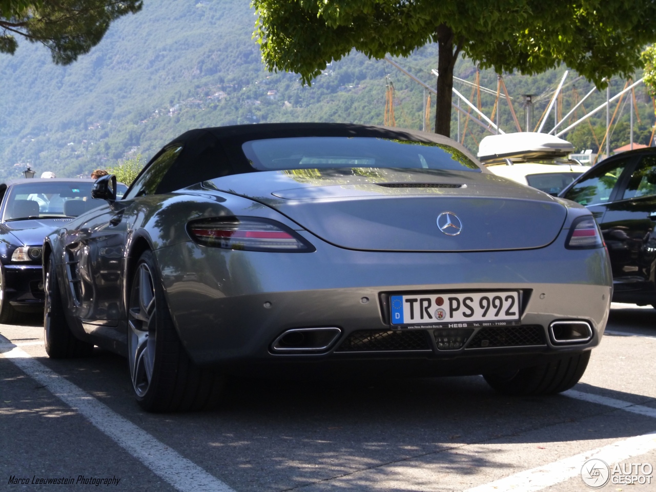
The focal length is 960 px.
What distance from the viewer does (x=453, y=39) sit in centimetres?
1291

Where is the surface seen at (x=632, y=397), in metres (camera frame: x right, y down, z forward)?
(1.55, 0.77, 4.87)

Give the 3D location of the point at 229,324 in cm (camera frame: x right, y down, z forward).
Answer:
(-40, 32, 394)

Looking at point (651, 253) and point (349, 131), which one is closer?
point (349, 131)

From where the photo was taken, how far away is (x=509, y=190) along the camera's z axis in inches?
170

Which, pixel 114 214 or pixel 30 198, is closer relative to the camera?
pixel 114 214

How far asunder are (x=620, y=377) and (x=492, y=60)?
9.38 meters

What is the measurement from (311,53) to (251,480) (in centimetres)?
1043

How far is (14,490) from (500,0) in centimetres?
912

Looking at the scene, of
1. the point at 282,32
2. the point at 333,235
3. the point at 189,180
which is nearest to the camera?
the point at 333,235

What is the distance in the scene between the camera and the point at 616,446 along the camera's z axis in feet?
12.4

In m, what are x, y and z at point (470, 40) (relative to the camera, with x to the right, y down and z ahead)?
(1.93, -2.77, 12.95)

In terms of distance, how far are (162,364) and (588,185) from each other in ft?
19.0

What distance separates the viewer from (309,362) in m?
3.95

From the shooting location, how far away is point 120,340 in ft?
16.4

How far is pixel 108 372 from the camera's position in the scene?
5.96 meters

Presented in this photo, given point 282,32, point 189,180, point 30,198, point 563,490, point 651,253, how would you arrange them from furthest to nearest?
point 282,32 → point 30,198 → point 651,253 → point 189,180 → point 563,490

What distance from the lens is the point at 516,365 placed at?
169 inches

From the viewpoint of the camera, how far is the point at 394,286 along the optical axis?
383 cm

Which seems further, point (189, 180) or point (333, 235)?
point (189, 180)

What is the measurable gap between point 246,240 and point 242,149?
3.12 feet

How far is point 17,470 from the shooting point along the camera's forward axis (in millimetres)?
3518

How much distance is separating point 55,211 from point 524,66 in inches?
289
